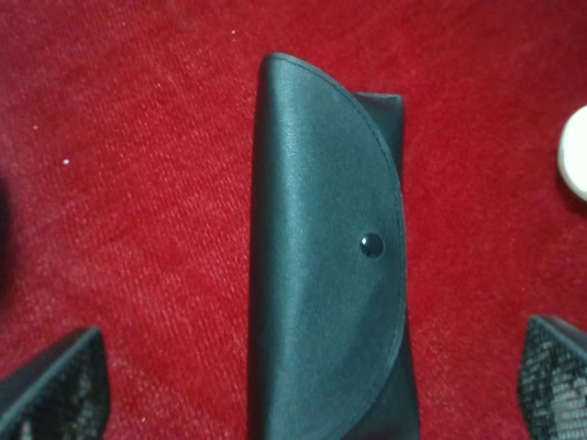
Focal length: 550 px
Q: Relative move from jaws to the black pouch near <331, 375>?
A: Right by 1.1 centimetres, down by 5.8 centimetres and forward by 7.2 centimetres
